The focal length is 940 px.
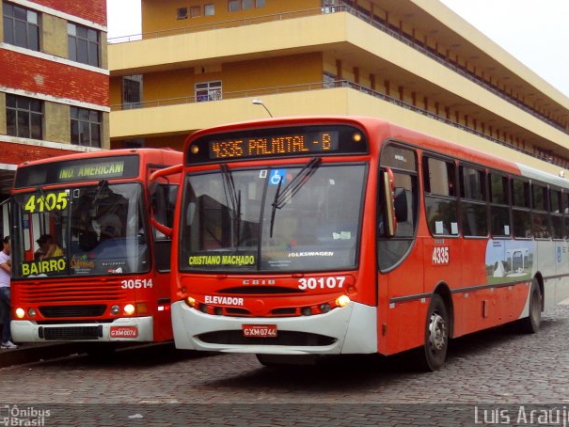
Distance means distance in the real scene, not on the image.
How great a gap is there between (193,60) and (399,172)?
34075 millimetres

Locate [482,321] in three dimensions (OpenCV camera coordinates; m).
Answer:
(2.85, 1.56, 13.53)

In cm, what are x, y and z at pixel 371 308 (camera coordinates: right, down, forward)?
(90, 97, 960)

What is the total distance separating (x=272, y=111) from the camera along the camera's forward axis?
4025 centimetres

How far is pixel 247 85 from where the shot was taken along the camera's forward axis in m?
43.4

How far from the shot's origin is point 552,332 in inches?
665

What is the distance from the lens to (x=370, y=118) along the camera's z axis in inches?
402

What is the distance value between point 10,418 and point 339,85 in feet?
110

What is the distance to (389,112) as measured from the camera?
4069 centimetres

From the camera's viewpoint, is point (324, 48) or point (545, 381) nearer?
point (545, 381)

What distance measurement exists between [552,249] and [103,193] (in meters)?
9.49

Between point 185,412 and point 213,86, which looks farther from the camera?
point 213,86

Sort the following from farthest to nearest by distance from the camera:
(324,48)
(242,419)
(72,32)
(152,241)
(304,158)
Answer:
(324,48) → (72,32) → (152,241) → (304,158) → (242,419)

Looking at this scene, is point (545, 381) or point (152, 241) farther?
point (152, 241)

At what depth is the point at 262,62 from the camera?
4303 centimetres

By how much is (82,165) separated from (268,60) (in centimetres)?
3033

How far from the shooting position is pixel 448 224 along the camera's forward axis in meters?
12.2

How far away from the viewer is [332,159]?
10.0 metres

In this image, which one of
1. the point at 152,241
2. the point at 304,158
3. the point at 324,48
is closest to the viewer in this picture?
the point at 304,158

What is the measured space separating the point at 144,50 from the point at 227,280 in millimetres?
36506

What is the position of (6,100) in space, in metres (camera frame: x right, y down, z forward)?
(-8.29, -3.37, 27.85)

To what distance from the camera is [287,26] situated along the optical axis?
40.1 metres

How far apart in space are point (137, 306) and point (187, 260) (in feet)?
7.79
